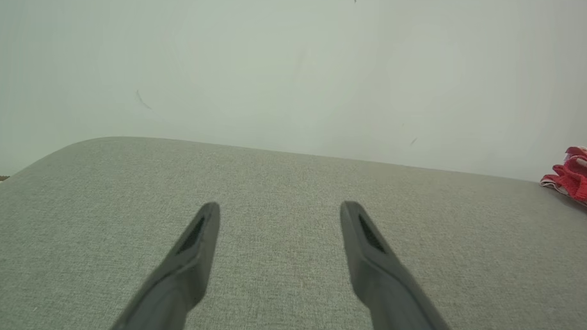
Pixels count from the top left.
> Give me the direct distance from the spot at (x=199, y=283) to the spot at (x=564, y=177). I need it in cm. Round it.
57 cm.
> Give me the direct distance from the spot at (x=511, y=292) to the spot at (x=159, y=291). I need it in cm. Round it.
28 cm.
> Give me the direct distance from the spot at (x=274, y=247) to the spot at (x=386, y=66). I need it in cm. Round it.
45 cm.
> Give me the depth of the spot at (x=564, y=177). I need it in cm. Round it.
46 cm.
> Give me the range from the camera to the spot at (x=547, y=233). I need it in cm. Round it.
33 cm.
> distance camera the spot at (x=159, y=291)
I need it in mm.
67 mm.
